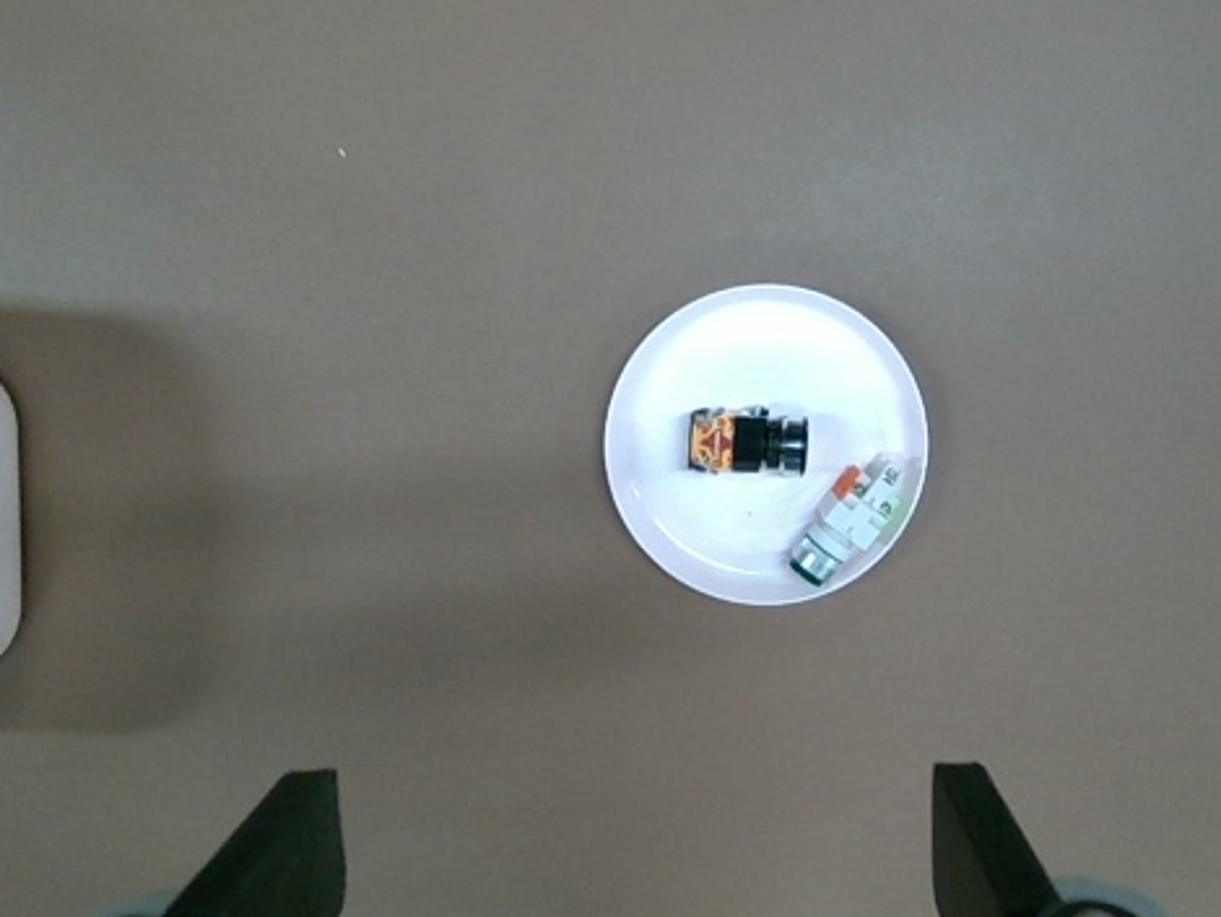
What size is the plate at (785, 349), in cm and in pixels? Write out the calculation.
Real size ≈ 18.5 cm
Opposite edges: (604, 445), (926, 445)
Apparent size = 926 − 604 = 322 px
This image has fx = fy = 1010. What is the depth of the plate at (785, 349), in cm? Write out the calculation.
Depth = focal length × real size ÷ apparent size = 1010 × 18.5 ÷ 322 = 58.0 cm
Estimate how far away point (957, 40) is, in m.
0.567
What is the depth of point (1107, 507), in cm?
59.1
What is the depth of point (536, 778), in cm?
61.3
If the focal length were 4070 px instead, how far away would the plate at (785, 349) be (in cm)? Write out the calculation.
Depth = focal length × real size ÷ apparent size = 4070 × 18.5 ÷ 322 = 233.8 cm
